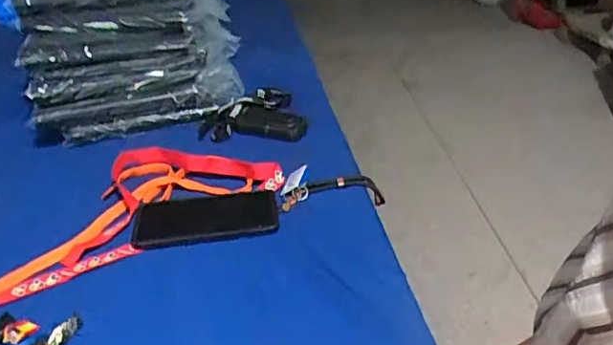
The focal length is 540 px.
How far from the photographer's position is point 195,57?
848 mm

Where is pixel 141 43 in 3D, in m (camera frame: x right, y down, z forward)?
(-0.249, -0.194, 0.830)

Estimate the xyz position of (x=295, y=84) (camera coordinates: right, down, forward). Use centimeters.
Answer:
(-2.0, -17.4, 107.4)

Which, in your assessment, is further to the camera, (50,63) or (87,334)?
(50,63)

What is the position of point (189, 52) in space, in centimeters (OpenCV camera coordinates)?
(-17.9, -18.5, 84.2)

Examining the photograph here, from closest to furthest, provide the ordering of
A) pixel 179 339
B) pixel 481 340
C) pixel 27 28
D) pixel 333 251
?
pixel 179 339, pixel 333 251, pixel 27 28, pixel 481 340

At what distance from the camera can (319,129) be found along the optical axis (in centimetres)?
82.8

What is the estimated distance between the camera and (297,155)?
861mm

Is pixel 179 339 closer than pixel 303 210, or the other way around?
pixel 179 339

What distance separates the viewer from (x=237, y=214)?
0.682 m

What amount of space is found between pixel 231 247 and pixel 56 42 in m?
0.436

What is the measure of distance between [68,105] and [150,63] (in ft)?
0.444

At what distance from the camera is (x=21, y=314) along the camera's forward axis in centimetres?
53.4

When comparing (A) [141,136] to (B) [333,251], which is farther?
(A) [141,136]

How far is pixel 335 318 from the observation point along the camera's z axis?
53.1 centimetres

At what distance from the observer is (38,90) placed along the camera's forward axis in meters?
0.799

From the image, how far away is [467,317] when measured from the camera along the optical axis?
4.757 ft

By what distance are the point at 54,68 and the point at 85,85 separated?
1.87 inches

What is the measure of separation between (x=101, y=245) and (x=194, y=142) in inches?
10.81

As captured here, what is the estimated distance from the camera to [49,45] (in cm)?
80.2

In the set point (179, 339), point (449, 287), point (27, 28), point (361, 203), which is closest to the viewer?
point (179, 339)

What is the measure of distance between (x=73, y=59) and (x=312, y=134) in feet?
1.192

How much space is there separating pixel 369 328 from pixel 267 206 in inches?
8.88
